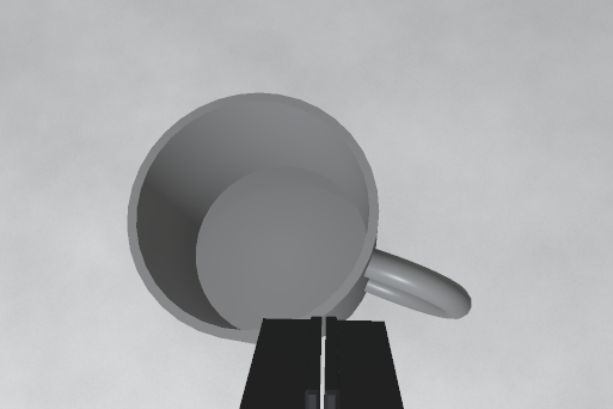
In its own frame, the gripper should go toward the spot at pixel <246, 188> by 35 mm to the left and 1 mm up.
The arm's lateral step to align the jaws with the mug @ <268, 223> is 25 mm to the left.
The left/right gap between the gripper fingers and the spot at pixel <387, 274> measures 20 mm to the right.
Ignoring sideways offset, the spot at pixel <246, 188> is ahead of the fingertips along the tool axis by 167 mm.
